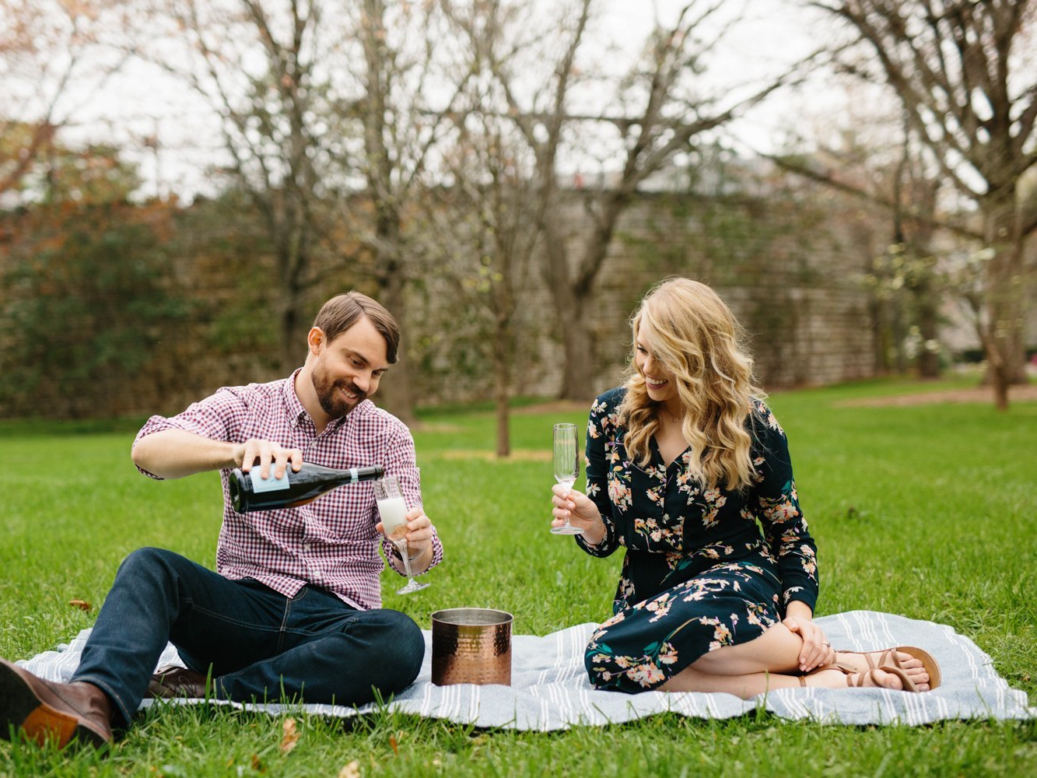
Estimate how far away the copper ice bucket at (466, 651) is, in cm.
296.5
